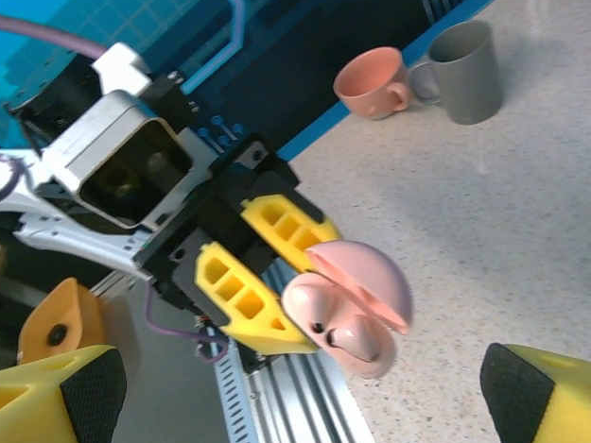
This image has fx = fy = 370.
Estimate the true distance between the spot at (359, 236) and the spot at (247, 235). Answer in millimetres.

348

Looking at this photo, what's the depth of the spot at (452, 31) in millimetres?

498

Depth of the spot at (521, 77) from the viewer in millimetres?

533

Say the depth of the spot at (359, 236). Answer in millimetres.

535

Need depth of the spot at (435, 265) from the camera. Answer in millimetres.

447

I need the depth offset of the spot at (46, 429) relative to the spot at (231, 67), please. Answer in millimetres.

-594

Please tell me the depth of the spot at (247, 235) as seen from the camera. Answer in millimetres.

208

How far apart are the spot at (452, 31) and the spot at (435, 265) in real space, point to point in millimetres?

318

